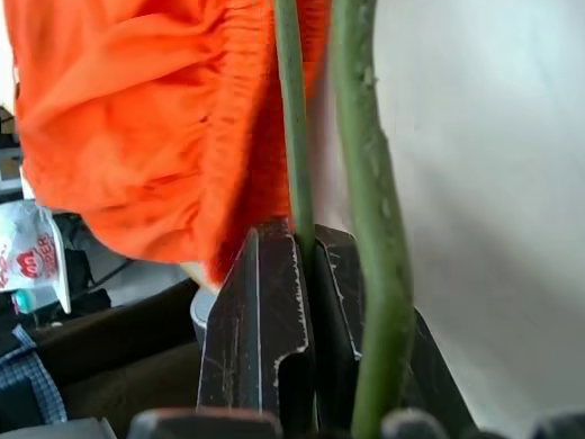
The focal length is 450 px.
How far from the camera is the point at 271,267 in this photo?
0.07 metres

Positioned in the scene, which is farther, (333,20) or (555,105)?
(555,105)

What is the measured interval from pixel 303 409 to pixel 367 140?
37mm

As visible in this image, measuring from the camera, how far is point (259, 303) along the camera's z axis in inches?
2.48

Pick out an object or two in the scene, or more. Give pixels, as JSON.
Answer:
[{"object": "hanger", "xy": [293, 105]}]

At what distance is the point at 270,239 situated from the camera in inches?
2.93

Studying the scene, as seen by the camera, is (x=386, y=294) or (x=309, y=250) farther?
(x=309, y=250)

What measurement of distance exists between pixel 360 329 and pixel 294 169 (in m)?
0.03

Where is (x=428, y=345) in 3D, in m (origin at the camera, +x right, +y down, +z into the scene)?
(0.019, 0.017, 0.063)

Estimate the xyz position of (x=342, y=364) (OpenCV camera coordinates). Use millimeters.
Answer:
(7, 19, 60)

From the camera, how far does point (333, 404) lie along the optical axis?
0.06 m

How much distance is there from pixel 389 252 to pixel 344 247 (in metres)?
0.02

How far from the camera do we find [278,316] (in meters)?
0.06

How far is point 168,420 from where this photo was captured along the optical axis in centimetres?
4.9

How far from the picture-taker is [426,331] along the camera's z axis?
0.210 ft

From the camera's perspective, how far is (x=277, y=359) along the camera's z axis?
57mm
